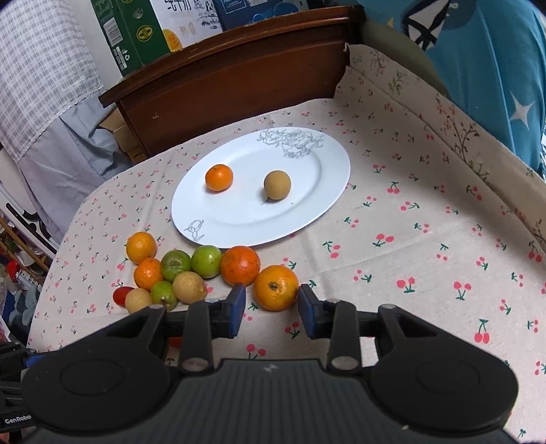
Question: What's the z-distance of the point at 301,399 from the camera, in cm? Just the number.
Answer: 4.5

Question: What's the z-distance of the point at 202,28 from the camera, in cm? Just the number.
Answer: 41.2

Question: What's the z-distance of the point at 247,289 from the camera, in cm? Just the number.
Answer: 19.3

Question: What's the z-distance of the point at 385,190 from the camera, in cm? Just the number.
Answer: 22.4

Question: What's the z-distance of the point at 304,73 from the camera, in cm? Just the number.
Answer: 36.2

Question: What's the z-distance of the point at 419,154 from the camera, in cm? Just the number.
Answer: 23.3

